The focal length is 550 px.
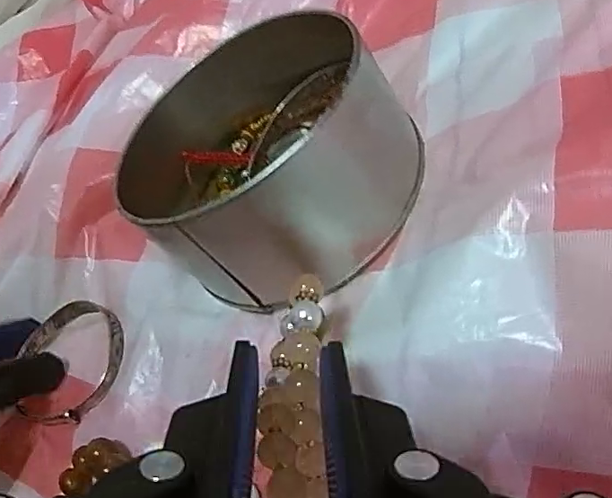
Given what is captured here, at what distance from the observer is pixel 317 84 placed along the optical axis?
21.1 centimetres

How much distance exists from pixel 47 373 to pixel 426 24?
0.689ft

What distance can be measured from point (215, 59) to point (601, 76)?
144 mm

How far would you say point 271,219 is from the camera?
150 millimetres

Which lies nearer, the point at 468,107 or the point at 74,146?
the point at 468,107

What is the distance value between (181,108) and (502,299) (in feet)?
0.485

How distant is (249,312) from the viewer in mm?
185

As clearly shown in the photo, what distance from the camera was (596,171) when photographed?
12.2 cm

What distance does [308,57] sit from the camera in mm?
203

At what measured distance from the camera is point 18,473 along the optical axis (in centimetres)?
19.5

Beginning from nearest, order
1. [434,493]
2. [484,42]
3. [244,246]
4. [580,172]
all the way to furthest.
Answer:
[434,493], [580,172], [244,246], [484,42]

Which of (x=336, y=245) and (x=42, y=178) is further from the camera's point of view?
(x=42, y=178)

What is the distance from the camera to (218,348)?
182 millimetres

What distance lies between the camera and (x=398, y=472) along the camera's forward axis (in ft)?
0.250

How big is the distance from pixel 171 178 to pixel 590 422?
0.168 meters

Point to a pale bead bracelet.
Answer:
(293,433)

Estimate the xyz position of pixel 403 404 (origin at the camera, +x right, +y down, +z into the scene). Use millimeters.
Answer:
(24, 38, 130)

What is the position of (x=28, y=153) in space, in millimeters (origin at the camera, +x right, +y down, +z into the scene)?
(-181, -61, 326)
